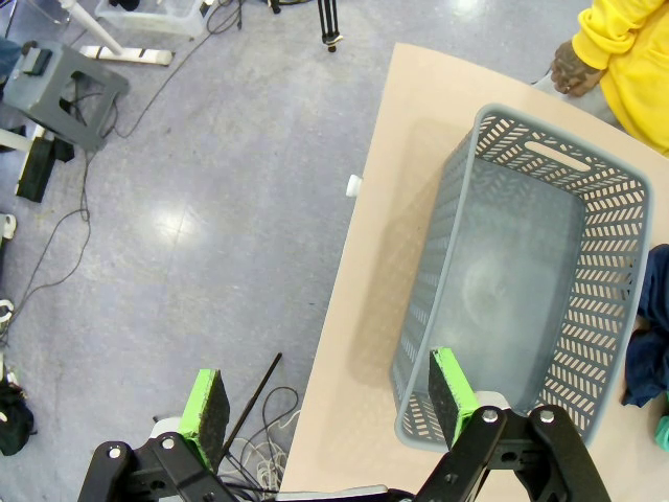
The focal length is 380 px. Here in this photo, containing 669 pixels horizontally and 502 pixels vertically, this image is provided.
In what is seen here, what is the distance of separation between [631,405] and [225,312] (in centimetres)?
122.3

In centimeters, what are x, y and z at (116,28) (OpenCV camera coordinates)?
(-100.1, -104.9, 132.7)

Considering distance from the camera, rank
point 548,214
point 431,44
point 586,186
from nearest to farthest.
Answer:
point 586,186
point 548,214
point 431,44

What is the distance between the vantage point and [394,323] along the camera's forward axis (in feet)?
1.369

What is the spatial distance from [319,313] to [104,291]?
86.3cm

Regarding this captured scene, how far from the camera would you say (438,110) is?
41.6 cm

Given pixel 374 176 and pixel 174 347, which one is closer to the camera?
pixel 374 176

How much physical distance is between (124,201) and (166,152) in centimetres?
25.4

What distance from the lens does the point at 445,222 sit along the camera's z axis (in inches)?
12.97

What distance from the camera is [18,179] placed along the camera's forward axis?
1323 mm

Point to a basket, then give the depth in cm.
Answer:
(502,283), 41.2 cm

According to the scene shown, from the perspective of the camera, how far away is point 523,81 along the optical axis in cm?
129.7

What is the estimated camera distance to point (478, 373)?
413 mm

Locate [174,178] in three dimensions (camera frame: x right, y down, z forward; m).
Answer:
(-0.590, -0.285, 1.309)

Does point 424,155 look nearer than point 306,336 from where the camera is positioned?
Yes

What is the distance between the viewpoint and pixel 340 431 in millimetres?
418

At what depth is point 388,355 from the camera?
0.418 m

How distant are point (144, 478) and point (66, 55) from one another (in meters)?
1.428
